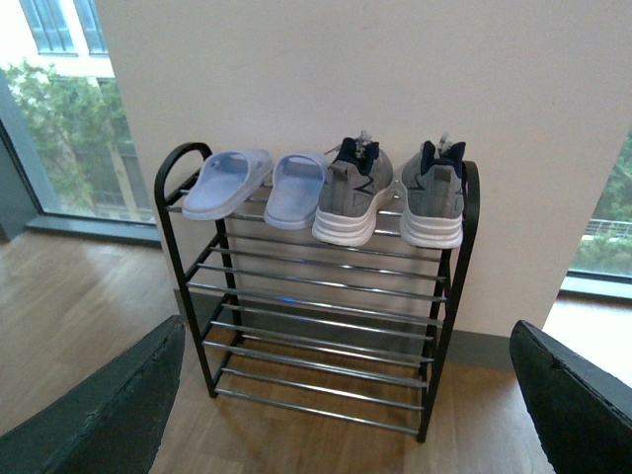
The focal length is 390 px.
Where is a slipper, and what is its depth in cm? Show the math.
Position in the image: (231, 175)
Endpoints: (187, 218), (256, 149)
Size in the image = √((256 - 187)² + (218 - 149)²) = 98 px
Real size ≈ 15.1 cm
Distance from the camera = focal length × real size / size in the image = 390 × 15.1 / 98 = 60.1 cm
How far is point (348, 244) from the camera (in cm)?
57.0
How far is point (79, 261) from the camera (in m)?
1.44
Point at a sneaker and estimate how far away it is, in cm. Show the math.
Position in the image: (356, 188)
Endpoints: (341, 245), (371, 141)
Size in the image = √((371 - 341)² + (245 - 141)²) = 108 px
Real size ≈ 15.2 cm
Distance from the camera = focal length × real size / size in the image = 390 × 15.2 / 108 = 54.9 cm
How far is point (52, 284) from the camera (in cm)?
132.8
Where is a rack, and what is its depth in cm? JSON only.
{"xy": [354, 345], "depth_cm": 96.7}
